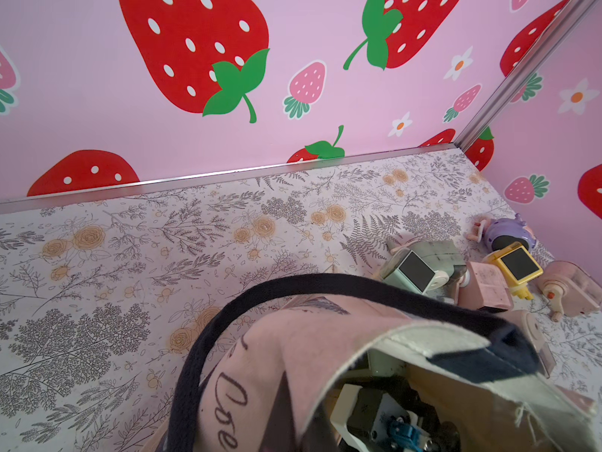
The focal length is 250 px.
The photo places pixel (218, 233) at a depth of 0.413 meters.
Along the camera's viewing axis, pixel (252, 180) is 0.486 meters out.
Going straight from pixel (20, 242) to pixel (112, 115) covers 0.206 meters.
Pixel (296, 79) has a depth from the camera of 0.405 meters.
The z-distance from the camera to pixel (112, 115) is 0.343 meters.
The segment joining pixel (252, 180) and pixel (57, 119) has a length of 0.272 meters.
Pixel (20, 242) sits 0.346 meters from the camera.
